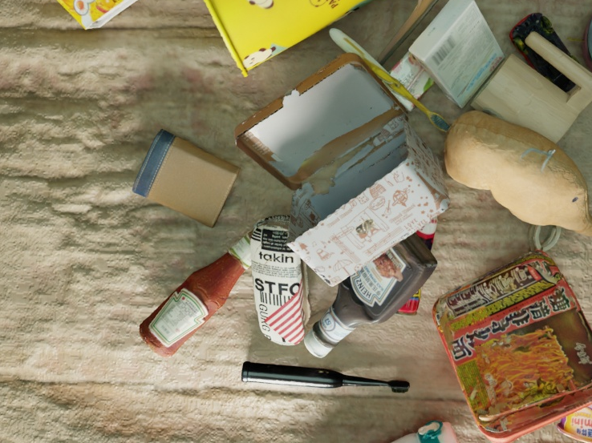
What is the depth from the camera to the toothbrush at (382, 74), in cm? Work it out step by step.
Edge pixels: (329, 29), (448, 130)
Real size across the view ≈ 18.2 cm
Size in the image = sqrt((448 - 329)^2 + (130 - 29)^2) = 156 px
Focal length ≈ 740 px
Distance from the camera = focal length * real size / size in the image = 740 * 18.2 / 156 = 86.3 cm
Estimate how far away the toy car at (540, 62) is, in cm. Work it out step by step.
Edge pixels: (521, 19), (572, 90)
Real size across the view ≈ 10.7 cm
Size in the image = sqrt((572 - 521)^2 + (90 - 19)^2) = 87 px
Distance from the camera = focal length * real size / size in the image = 740 * 10.7 / 87 = 91.0 cm
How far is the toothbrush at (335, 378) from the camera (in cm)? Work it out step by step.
Edge pixels: (241, 371), (409, 385)
Real size across the view ≈ 21.4 cm
Size in the image = sqrt((409 - 241)^2 + (385 - 371)^2) = 169 px
Distance from the camera = focal length * real size / size in the image = 740 * 21.4 / 169 = 93.7 cm
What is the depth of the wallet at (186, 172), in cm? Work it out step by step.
Edge pixels: (144, 158), (227, 197)
Real size across the view ≈ 11.6 cm
Size in the image = sqrt((227 - 144)^2 + (197 - 158)^2) = 92 px
Distance from the camera = focal length * real size / size in the image = 740 * 11.6 / 92 = 93.3 cm
